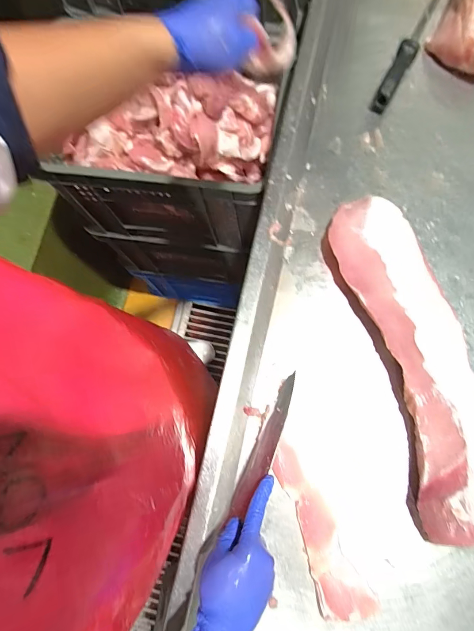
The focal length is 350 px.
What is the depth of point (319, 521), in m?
0.481
